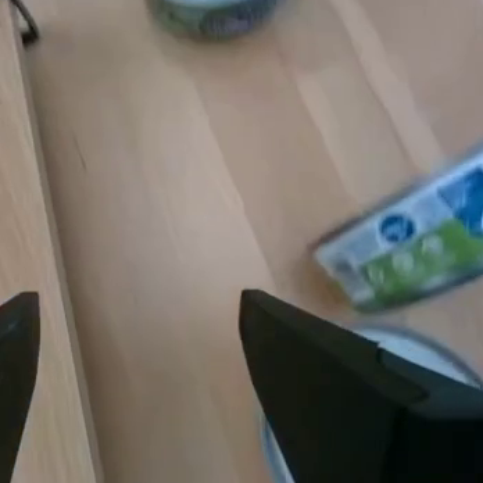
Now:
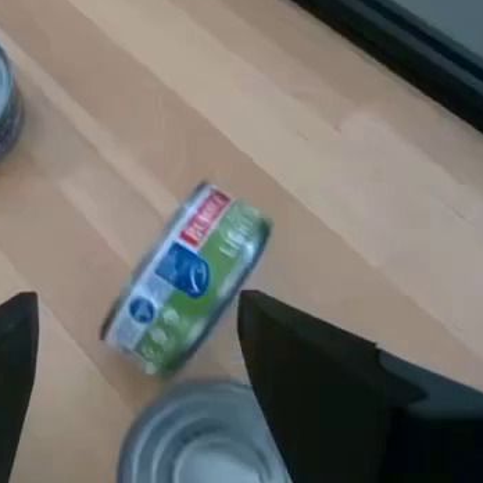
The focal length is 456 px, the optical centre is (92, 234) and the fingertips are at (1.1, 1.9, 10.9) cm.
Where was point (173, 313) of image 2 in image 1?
[438, 244]
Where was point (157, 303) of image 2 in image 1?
[422, 226]
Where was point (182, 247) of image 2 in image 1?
out of view
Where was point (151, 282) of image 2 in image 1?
[426, 203]
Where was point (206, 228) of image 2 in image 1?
out of view
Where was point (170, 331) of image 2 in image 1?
[422, 261]
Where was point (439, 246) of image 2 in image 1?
out of view
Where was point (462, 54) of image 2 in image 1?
out of view
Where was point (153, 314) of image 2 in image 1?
[410, 236]
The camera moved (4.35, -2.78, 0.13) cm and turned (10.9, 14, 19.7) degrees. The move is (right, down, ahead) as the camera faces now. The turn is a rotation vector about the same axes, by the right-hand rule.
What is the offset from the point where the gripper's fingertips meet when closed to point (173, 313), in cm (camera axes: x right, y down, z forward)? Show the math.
Same point in image 1: (438, 244)
Lens distortion: small
Corrected for the turn = (438, 244) rotated by (-10.9, -14, -19.7) degrees = (288, 238)
Disparity in x = 288 - 173 = 115 px
Pixels from centre = 288 - 92 = 196 px
Depth = (focal length * move right - pixels from centre * move ahead) / disparity = (456 * 4.35 - 196 * 0.13) / 115 = (1983.6 - 25.48) / 115 = 1958.12 / 115 = 17.0 cm
Right of the camera = (x - centre x) * depth / focal length = (173 - 92) * 17.0 / 456 = 3.0 cm
Down from the camera = (y - centre y) * depth / focal length = (313 - 234) * 17.0 / 456 = 2.9 cm
Offset = (right, down, depth) - fingertips = (3.0, 2.9, 17.0) - (1.1, 1.9, 10.9) = (1.9, 1.0, 6.1) cm
Between the fingers? no
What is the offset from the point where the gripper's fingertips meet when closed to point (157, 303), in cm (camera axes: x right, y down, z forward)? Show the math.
Same point in image 1: (422, 226)
Lens distortion: small
Corrected for the turn = (422, 226) rotated by (-10.9, -14, -19.7) degrees = (271, 228)
Disparity in x = 271 - 157 = 114 px
Pixels from centre = 271 - 92 = 179 px
Depth = (focal length * move right - pixels from centre * move ahead) / disparity = (456 * 4.35 - 179 * 0.13) / 114 = (1983.6 - 23.27) / 114 = 1960.33 / 114 = 17.2 cm
Right of the camera = (x - centre x) * depth / focal length = (157 - 92) * 17.2 / 456 = 2.5 cm
Down from the camera = (y - centre y) * depth / focal length = (303 - 234) * 17.2 / 456 = 2.6 cm
Offset = (right, down, depth) - fingertips = (2.5, 2.6, 17.2) - (1.1, 1.9, 10.9) = (1.4, 0.7, 6.3) cm
Between the fingers? no
